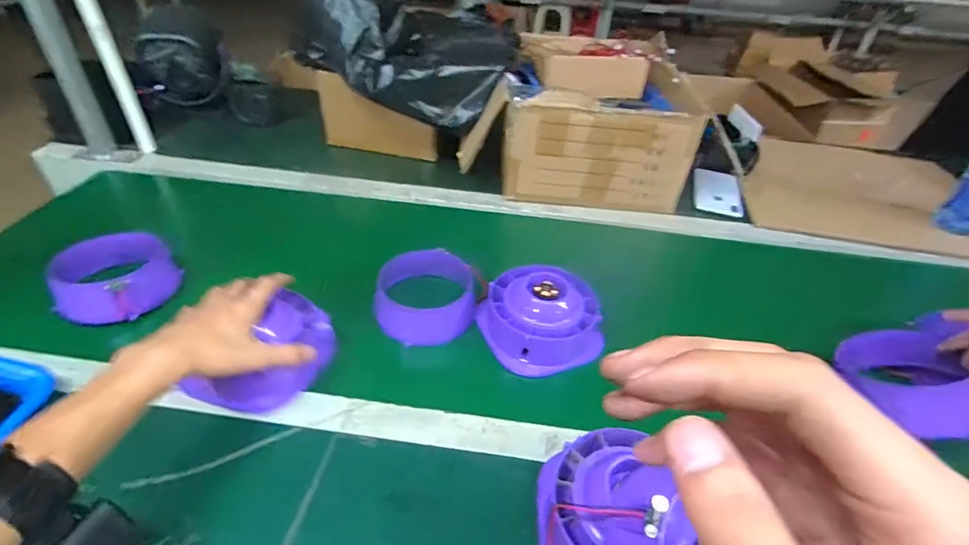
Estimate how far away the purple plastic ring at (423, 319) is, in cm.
59.6
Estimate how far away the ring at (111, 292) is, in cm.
57.5
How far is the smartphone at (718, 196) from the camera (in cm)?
86.7
